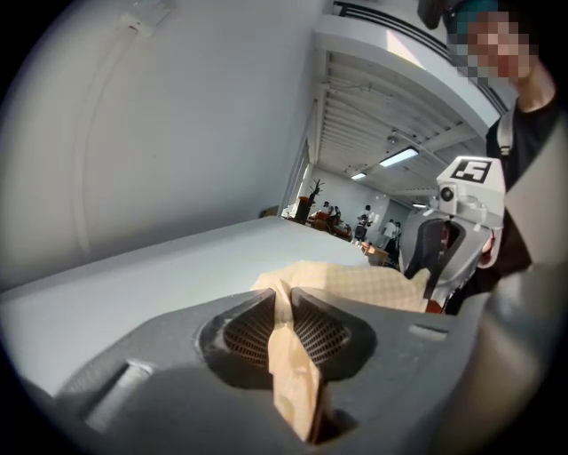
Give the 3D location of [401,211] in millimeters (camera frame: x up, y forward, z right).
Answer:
(583, 4607, 5069)

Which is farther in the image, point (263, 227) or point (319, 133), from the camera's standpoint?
point (319, 133)

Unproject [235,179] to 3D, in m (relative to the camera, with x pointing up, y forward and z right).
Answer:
(0.223, 0.613, -0.232)

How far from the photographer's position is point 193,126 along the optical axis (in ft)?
0.966

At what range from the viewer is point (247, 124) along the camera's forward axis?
52.2 cm

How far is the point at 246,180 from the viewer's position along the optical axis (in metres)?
0.720

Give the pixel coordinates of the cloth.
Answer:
[293,373]

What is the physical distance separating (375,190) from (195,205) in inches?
237.99

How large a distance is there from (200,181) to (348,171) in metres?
5.389

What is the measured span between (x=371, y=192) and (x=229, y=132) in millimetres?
5788

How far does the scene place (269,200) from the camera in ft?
4.208

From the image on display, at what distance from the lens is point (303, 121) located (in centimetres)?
147.1

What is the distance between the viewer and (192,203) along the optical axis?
1.328ft

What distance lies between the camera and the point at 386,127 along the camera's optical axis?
1732 mm

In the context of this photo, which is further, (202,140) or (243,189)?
(243,189)

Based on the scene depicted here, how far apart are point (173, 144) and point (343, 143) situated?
152.33 inches

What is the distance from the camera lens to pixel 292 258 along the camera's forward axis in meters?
0.424

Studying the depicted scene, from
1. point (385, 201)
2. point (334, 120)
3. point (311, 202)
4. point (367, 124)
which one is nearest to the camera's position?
point (367, 124)
